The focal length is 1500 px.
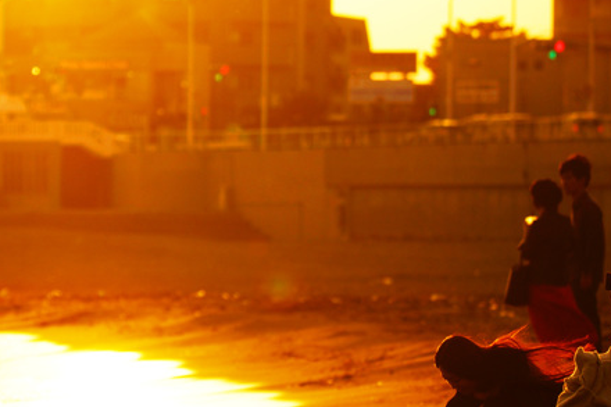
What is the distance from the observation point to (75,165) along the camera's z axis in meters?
69.0

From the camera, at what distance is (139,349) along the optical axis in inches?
830

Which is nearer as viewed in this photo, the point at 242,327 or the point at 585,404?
the point at 585,404

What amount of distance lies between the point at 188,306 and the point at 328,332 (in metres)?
7.34

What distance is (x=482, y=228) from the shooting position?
54220mm

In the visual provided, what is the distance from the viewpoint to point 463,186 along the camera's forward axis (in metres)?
55.1

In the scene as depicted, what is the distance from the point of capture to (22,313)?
27996 millimetres

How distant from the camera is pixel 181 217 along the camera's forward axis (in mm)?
57599

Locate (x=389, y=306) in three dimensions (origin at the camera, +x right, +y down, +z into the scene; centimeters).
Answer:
(143, 176, 2604)

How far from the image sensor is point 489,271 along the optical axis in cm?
3846

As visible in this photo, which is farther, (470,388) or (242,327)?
(242,327)

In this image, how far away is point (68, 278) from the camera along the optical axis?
38442 mm

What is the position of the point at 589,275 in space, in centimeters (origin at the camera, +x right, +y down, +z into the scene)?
(208, 52, 1119)

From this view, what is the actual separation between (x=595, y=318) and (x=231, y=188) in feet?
171

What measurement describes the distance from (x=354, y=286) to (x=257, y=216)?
2922 centimetres

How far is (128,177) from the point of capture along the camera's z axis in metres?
67.8

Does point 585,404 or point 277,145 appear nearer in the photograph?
point 585,404

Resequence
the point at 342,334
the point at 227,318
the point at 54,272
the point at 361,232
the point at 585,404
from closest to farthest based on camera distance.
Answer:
the point at 585,404 < the point at 342,334 < the point at 227,318 < the point at 54,272 < the point at 361,232

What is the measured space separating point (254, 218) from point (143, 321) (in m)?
36.9

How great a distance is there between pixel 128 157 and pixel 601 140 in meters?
24.8

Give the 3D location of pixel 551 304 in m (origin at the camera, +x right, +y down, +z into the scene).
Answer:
(1.69, 0.69, 10.48)

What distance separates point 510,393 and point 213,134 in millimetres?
63691

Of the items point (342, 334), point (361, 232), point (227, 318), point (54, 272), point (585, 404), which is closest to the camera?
point (585, 404)
